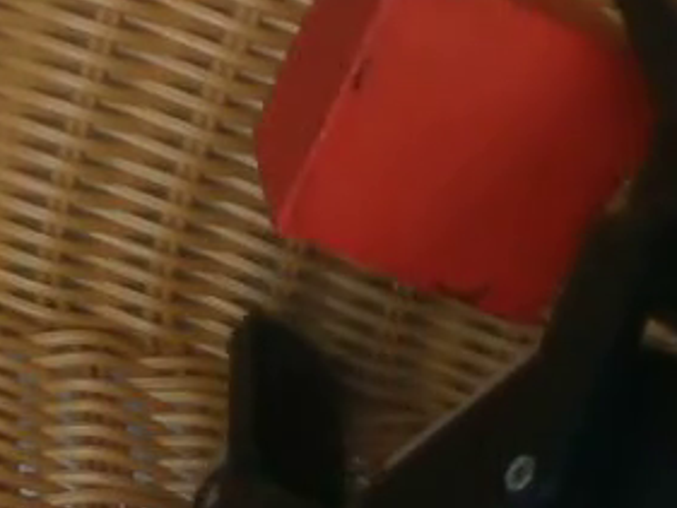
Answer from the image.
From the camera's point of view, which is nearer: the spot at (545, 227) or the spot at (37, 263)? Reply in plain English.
Looking at the spot at (545, 227) and the spot at (37, 263), what sits nearer the lens is the spot at (545, 227).
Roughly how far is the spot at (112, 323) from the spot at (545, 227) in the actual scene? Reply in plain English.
The distance from the spot at (112, 323) to the spot at (545, 227) is 100 mm.
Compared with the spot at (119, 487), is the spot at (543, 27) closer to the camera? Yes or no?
yes
